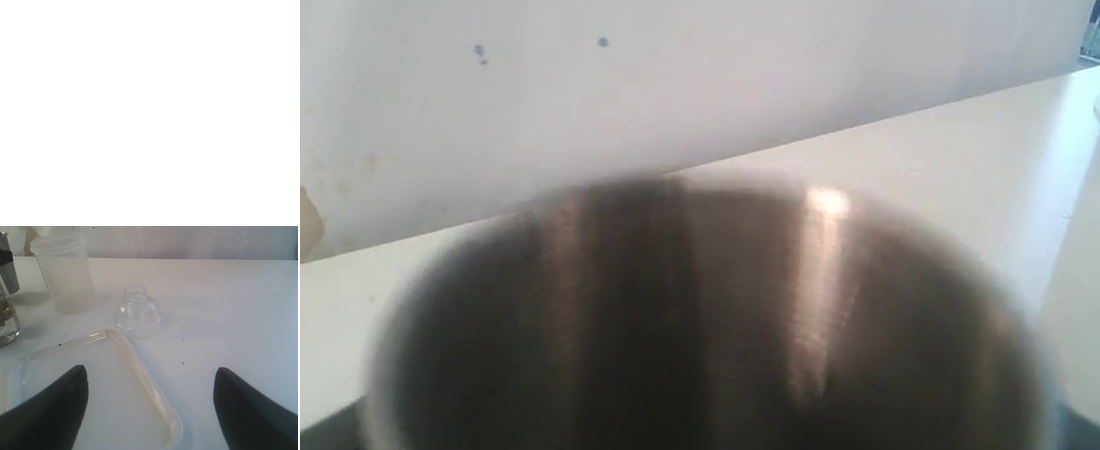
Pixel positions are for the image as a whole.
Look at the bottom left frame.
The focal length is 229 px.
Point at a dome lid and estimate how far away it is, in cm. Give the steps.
Pixel: (137, 314)
Edge pixels: (124, 295), (151, 335)
Size in the image = √((151 - 124)² + (335 - 295)²) = 48 px
True size ≈ 8.4 cm
Depth = focal length × true size / size in the image = 229 × 8.4 / 48 = 40.1 cm
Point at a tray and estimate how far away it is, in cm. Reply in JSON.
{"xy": [155, 396], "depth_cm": 29.6}
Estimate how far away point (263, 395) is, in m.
0.091
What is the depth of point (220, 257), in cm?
70.8
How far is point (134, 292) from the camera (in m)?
0.395
